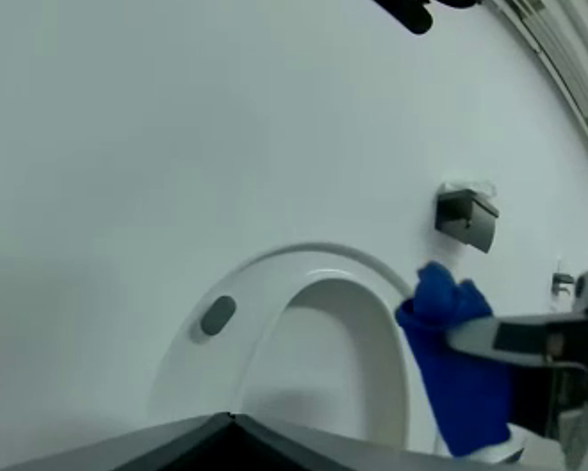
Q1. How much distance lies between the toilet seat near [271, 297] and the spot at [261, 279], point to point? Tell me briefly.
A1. About 2.0 cm.

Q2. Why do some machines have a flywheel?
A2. A flywheel stores energy as it spins, which helps keep the machine's speed steady.

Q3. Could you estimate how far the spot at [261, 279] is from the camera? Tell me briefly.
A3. About 25.3 cm from the camera.

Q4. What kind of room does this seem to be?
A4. A bathroom or restroom

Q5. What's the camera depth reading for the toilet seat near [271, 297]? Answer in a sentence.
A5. Its depth is about 25.2 cm.

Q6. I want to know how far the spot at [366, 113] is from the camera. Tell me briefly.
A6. About 68.2 cm from the camera.

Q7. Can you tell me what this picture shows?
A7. A gripper's-eye view shows a white toilet or urinal-like fixture against a pale wall, with a robotic arm holding a blue cloth on the right and a dark dispenser-like holder above it.

